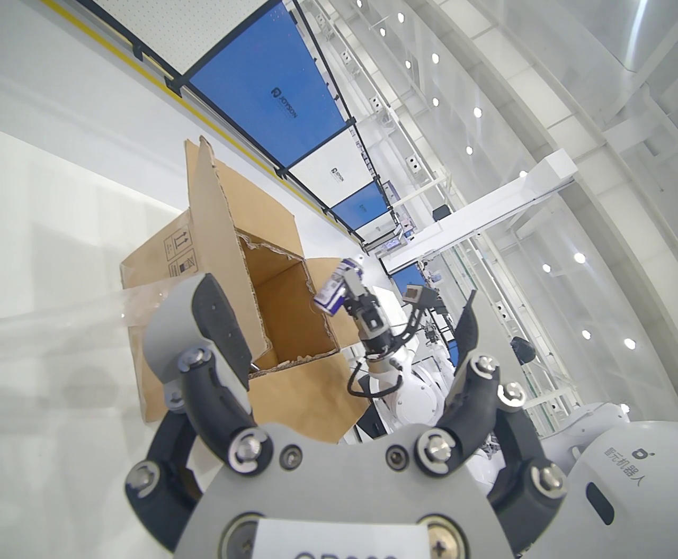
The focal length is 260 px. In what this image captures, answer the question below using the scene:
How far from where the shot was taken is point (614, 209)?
4.03 m

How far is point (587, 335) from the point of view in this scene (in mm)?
5628

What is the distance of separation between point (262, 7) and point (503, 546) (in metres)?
2.63

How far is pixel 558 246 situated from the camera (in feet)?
18.27

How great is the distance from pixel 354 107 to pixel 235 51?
4.54 metres

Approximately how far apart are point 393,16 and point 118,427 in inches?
344.22

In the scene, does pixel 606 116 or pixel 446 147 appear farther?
pixel 446 147

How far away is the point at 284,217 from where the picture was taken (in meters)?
0.57

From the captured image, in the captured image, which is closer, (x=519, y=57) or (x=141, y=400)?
(x=141, y=400)

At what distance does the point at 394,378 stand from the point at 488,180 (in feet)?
23.75

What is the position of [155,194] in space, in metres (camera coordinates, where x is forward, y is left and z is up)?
(1.305, 1.012, 0.455)

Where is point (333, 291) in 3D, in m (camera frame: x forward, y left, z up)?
(0.413, 0.019, -0.019)

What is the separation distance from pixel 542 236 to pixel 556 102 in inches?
112.71

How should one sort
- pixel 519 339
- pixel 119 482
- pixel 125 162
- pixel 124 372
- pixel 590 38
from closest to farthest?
pixel 119 482
pixel 124 372
pixel 125 162
pixel 519 339
pixel 590 38

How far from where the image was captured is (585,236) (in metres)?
4.79

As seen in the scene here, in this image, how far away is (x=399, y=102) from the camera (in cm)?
688.0

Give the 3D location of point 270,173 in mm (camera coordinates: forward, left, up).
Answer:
(3028, 899, 1290)

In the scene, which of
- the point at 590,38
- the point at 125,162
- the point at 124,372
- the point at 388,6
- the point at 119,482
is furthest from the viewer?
the point at 388,6

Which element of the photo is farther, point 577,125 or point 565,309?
point 565,309

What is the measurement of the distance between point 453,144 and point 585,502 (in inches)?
312.88

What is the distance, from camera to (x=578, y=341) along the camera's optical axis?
19.212ft

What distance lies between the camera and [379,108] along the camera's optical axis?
6057 mm

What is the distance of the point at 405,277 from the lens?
21.787 feet
